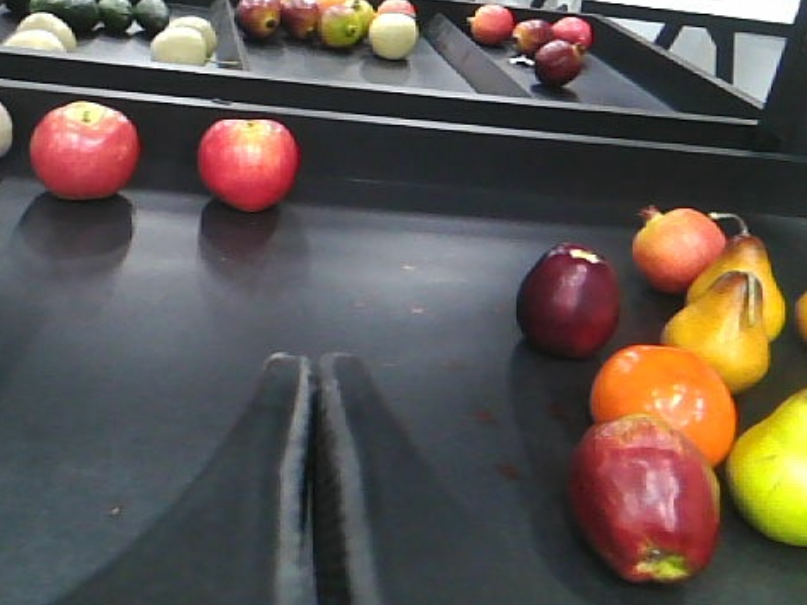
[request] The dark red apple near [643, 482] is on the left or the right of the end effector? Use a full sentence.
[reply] To bring the tool in line with the dark red apple near [643, 482], nudge it right.
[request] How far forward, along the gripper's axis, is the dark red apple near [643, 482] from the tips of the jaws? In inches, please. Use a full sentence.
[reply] The forward distance from the fingertips along the gripper's axis to the dark red apple near [643, 482] is 10.2 inches.
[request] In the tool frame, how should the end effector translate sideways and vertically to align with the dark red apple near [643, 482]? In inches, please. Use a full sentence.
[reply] The alignment correction needed for the dark red apple near [643, 482] in the gripper's frame is 6.8 inches to the right and 8.8 inches down.
